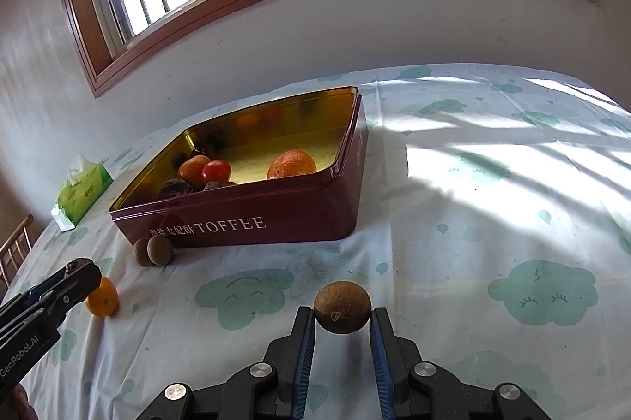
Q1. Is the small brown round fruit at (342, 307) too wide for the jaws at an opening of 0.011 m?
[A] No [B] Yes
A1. [B]

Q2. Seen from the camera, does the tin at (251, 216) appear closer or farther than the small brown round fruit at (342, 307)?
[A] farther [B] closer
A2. [A]

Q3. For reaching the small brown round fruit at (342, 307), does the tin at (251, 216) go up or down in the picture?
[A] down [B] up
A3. [A]

